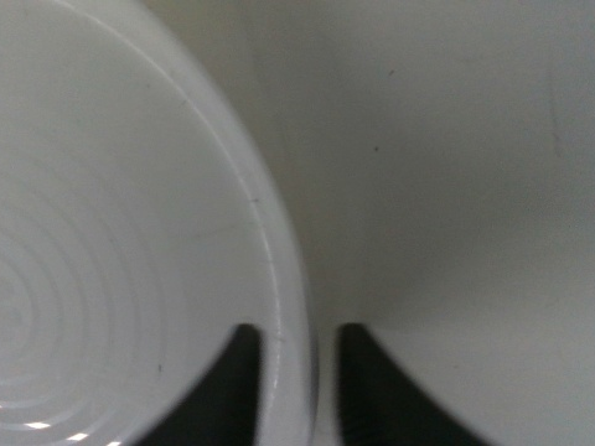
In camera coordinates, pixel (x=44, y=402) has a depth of 13.8 cm.
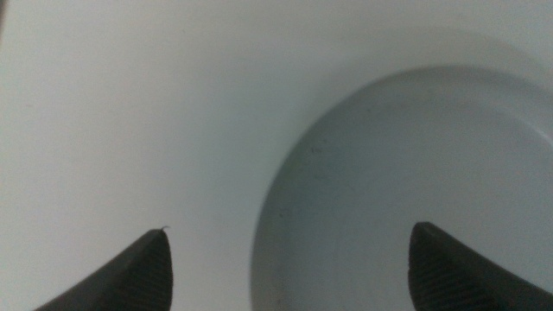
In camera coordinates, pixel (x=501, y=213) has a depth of 19.3 cm.
